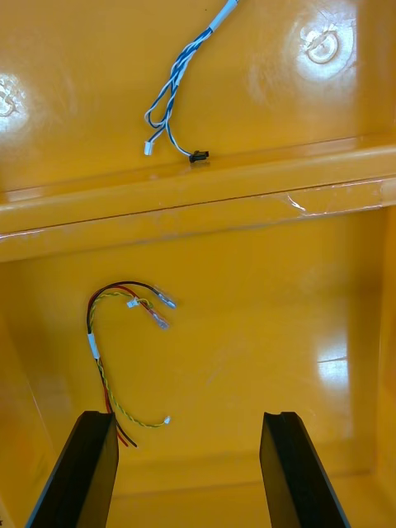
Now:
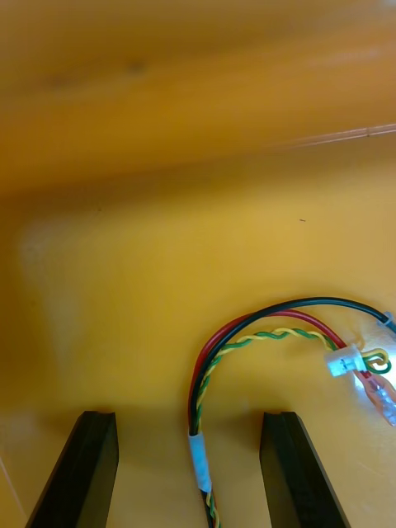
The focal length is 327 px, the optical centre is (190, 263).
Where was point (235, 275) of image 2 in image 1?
[99, 273]
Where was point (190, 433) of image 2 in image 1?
[88, 333]
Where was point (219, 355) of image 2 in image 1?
[96, 302]
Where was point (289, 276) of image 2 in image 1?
[118, 274]
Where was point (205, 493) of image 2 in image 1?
[96, 359]
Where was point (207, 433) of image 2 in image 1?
[96, 334]
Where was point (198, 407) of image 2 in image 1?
[91, 322]
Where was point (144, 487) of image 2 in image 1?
[73, 359]
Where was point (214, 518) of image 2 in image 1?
[102, 372]
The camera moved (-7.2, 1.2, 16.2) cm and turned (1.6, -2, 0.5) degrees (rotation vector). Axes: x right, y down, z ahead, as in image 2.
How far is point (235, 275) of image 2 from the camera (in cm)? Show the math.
In image 1: (99, 273)
Lens distortion: small
With the camera's turn undone = (99, 273) rotated by (-1.6, 2, -0.5) degrees = (111, 283)
Shift in x = 111 - 235 = -124 px
Pixels from centre = 111 - 190 = -79 px
Depth = (focal length * move right - pixels from centre * move ahead) / shift = (327 * (-7.2) - (-79) * 16.2) / (-124) = (-2354.4 - (-1279.8)) / (-124) = -1074.6 / (-124) = 8.7 cm
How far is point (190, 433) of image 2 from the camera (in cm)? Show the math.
In image 1: (88, 333)
Lens distortion: small
With the camera's turn undone = (88, 333) rotated by (-1.6, 2, -0.5) degrees = (100, 343)
Shift in x = 100 - 190 = -90 px
Pixels from centre = 100 - 190 = -90 px
Depth = (focal length * move right - pixels from centre * move ahead) / shift = (327 * (-7.2) - (-90) * 16.2) / (-90) = (-2354.4 - (-1458)) / (-90) = -896.4 / (-90) = 10.0 cm
